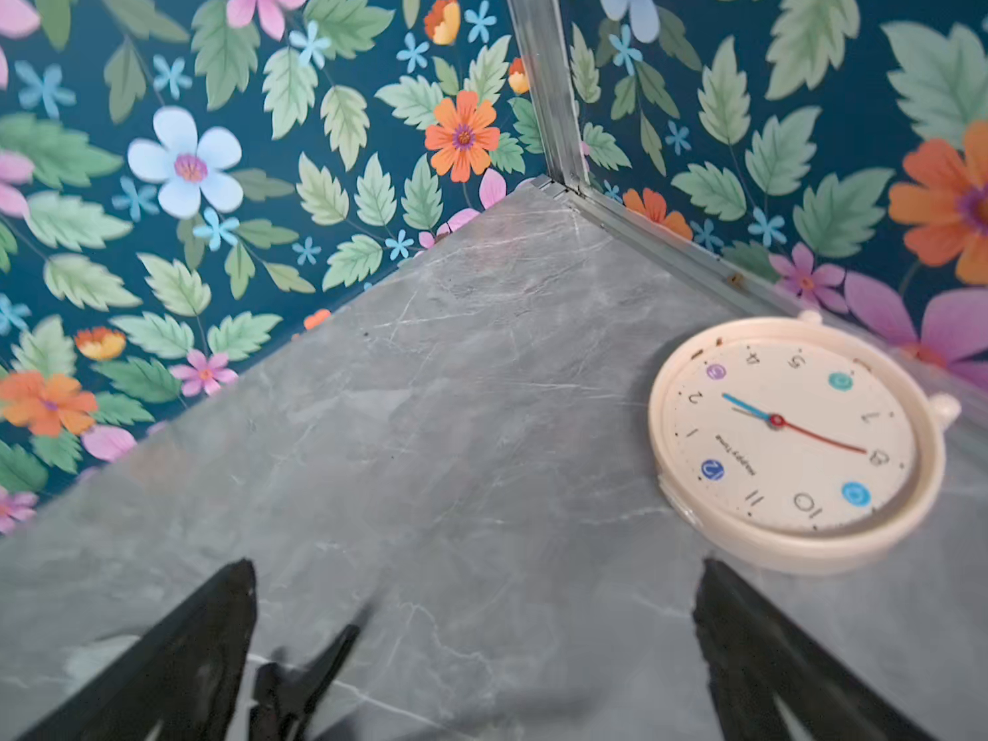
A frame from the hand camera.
<question>Gripper-to-black spray nozzle alignment offset, please. Use inches.</question>
<answer>3.7in to the left, 7.5in down</answer>
<question>Test item: indicate whether the cream round clock is located left or right of the gripper.</question>
<answer>Right</answer>
<question>How far is it, along the gripper's heading, from the fingertips to the black spray nozzle (inches)?</question>
<answer>3.2in</answer>
<question>How far ahead of the fingertips is the cream round clock, measured along the gripper's pointing direction (inches)?</question>
<answer>4.6in</answer>
